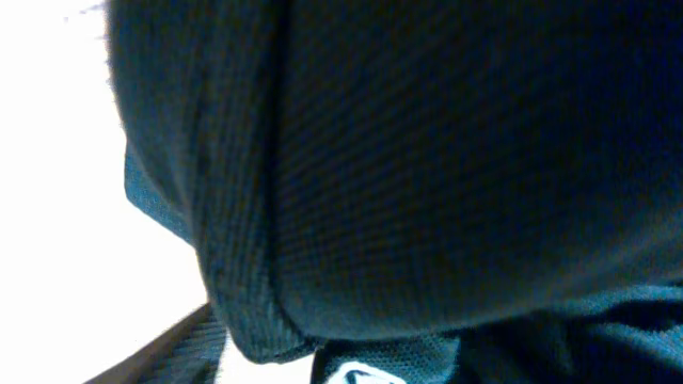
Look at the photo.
Can you tell how far the surface at 231,324 is from the camera?
(A) 8.2 cm
(B) 3.9 cm
=> (A) 8.2 cm
Guess how far the surface at 47,150 is from the lens.
(A) 11.0 cm
(B) 33.6 cm
(C) 19.2 cm
=> (A) 11.0 cm
Say whether the surface at 19,36 is located less than 20 cm from the camera that shot this.
(A) Yes
(B) No
=> (A) Yes
I'd like the distance from the camera to the surface at 82,357.
(A) 24.6 cm
(B) 13.0 cm
=> (A) 24.6 cm
Which of the surface at 108,122 and the surface at 75,230 is at the front, depth-wise?
(A) the surface at 108,122
(B) the surface at 75,230
=> (A) the surface at 108,122
How far is the surface at 108,122 away from the surface at 136,246?
(A) 6.2 cm
(B) 10.0 cm
(C) 3.9 cm
=> (A) 6.2 cm
How far is the surface at 75,230 from the surface at 47,150?
(A) 4.3 cm
(B) 2.8 cm
=> (A) 4.3 cm
